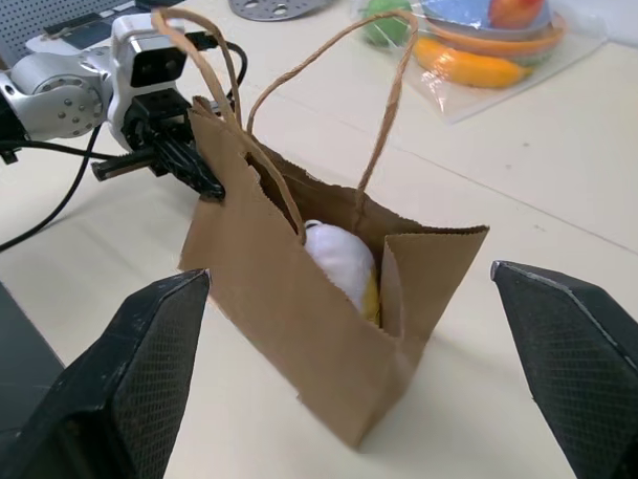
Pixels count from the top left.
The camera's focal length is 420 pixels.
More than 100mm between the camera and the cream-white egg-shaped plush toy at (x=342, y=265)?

Yes

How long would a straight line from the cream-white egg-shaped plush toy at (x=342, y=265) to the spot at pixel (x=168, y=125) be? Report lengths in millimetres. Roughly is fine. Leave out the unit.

187

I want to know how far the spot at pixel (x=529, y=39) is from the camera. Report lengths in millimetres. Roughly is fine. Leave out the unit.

519

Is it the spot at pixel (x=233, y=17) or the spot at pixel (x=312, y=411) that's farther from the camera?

spot at pixel (x=233, y=17)

